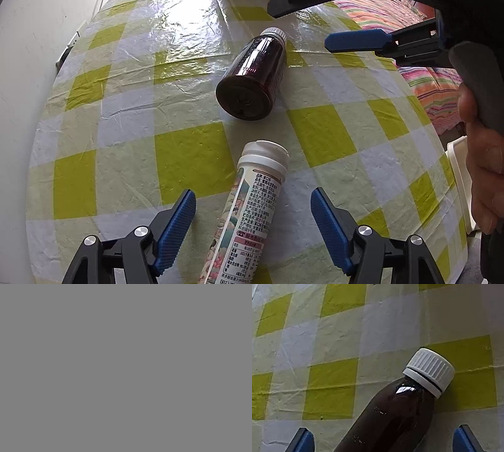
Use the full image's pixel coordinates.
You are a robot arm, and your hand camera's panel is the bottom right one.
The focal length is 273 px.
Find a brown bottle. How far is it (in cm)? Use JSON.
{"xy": [380, 441], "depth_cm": 16.0}
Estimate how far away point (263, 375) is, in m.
0.293
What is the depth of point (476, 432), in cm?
16.7
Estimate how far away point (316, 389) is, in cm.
24.7
